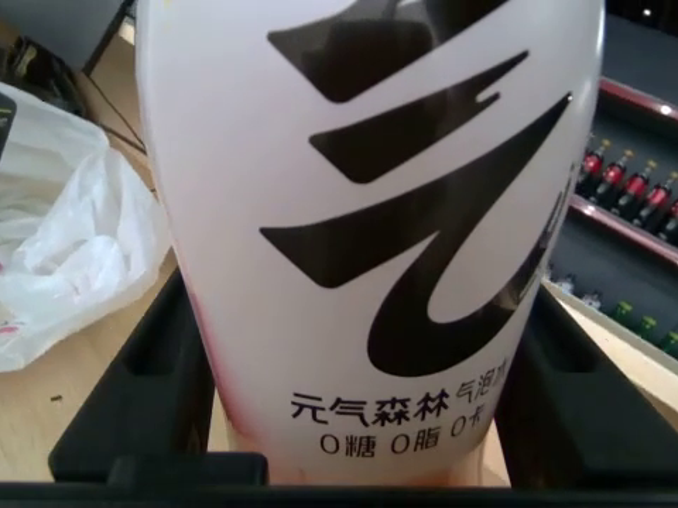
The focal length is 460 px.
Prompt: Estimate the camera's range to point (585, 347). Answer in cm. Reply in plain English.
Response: In this image, the depth of point (585, 347) is roughly 8.8 cm.

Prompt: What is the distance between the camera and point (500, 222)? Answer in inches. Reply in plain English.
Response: From the lens, point (500, 222) is about 2.5 in away.

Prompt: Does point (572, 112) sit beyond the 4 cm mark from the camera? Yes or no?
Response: Yes.

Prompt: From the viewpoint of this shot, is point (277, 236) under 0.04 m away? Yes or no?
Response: No.

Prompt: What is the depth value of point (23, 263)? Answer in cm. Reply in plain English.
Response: Point (23, 263) is at a depth of 31.8 cm.

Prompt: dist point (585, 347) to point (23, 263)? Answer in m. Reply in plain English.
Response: In the real scene, point (585, 347) and point (23, 263) are separated by 0.355 m, point to point.

